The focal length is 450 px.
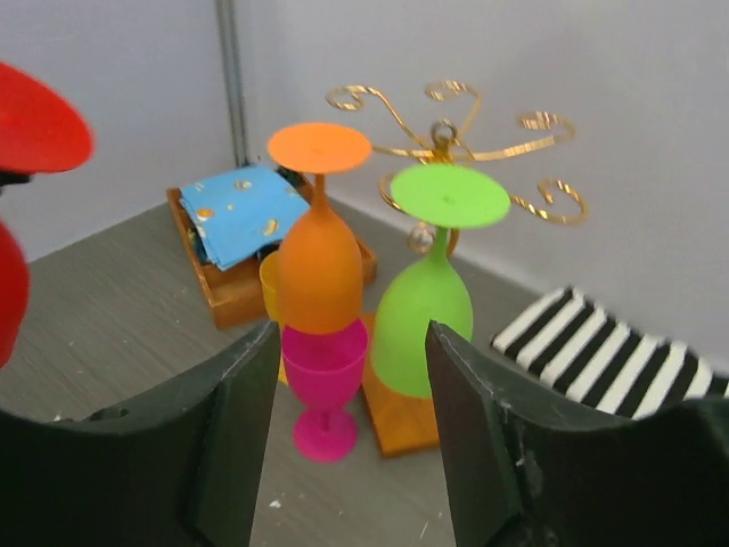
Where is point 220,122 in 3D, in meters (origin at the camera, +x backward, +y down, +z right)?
(-0.978, -0.343, -0.303)

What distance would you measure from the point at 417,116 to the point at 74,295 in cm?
61.1

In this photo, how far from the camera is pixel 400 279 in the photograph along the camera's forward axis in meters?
0.344

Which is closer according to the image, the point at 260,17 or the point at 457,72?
the point at 457,72

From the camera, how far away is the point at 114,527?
0.058 metres

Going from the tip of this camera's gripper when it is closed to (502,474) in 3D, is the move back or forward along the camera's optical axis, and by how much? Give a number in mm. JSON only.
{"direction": "back", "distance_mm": 75}

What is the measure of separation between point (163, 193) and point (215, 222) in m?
0.300

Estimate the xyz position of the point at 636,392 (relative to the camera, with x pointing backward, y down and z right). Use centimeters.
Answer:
(-58.6, 15.1, 36.7)

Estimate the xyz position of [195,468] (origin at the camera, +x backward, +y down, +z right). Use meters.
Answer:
(-0.077, 0.033, -0.028)

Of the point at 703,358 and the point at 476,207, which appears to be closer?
the point at 476,207

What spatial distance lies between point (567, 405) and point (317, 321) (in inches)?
12.92

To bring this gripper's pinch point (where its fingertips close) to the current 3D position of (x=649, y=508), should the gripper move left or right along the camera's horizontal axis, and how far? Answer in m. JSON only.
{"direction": "right", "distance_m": 0.030}

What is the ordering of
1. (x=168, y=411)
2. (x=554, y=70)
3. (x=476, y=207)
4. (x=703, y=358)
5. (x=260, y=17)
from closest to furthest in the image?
(x=168, y=411), (x=476, y=207), (x=554, y=70), (x=703, y=358), (x=260, y=17)

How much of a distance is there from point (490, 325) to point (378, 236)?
0.898 feet

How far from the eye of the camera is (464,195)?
11.32 inches

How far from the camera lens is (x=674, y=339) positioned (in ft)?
2.192

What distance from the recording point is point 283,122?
943 millimetres

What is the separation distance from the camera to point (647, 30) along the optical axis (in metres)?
0.516

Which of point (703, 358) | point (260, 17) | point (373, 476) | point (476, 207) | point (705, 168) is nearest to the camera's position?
point (476, 207)

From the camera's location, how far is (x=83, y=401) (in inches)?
21.02

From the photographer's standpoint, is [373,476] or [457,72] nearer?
[373,476]

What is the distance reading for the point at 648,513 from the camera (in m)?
0.043

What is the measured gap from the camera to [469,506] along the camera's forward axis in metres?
0.096

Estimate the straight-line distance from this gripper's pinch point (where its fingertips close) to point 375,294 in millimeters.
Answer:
568

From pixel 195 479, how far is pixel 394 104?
2.515 feet

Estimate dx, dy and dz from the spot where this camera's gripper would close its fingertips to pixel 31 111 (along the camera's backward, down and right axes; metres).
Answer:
(-0.041, -0.090, -0.139)

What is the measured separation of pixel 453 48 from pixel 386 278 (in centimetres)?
36.4
